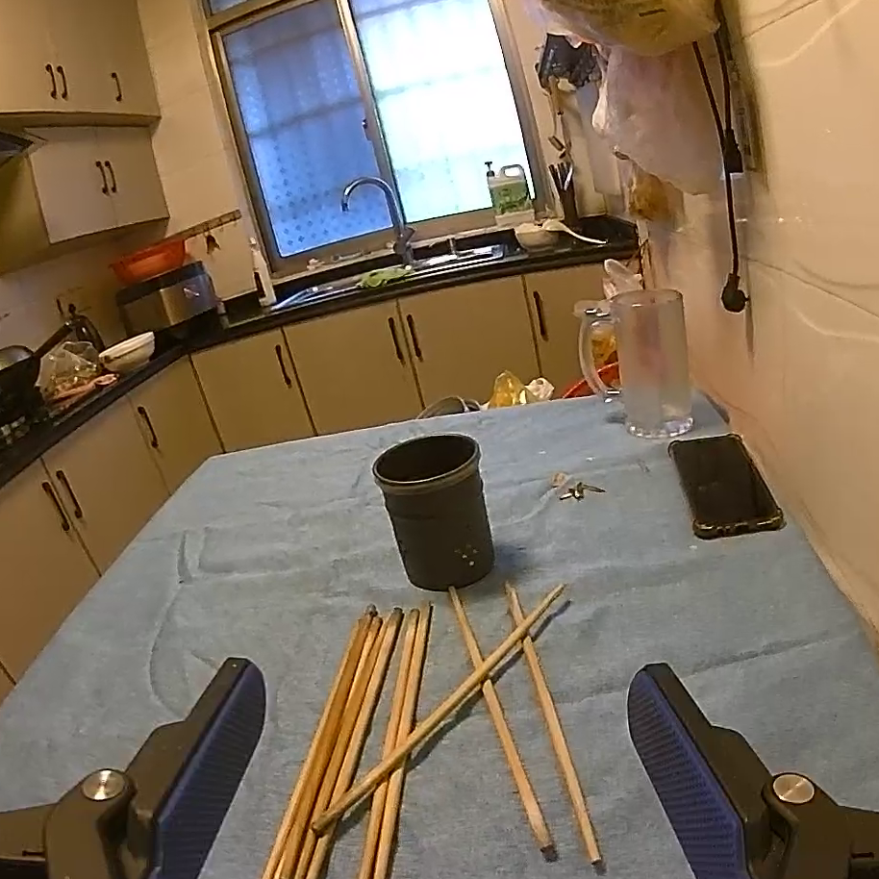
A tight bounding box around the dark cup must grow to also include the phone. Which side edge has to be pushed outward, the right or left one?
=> right
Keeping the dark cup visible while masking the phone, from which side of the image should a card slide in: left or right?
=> right
